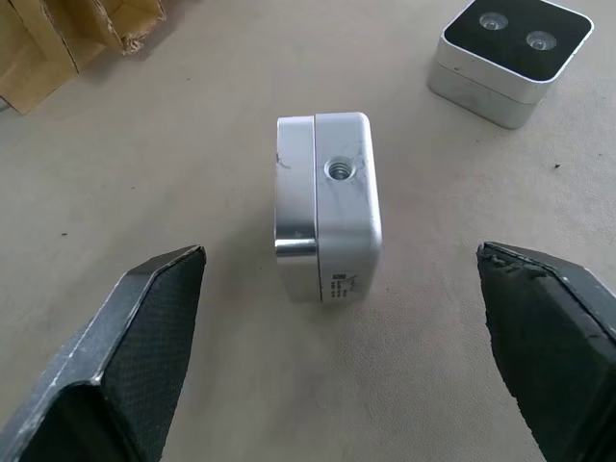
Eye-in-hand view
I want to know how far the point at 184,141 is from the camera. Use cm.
14 cm.
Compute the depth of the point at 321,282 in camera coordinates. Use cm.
10 cm.
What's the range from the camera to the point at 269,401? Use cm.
10 cm.
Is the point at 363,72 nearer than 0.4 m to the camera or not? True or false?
True.
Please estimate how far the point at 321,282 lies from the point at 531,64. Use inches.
4 in.
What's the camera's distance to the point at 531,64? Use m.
0.13 m.
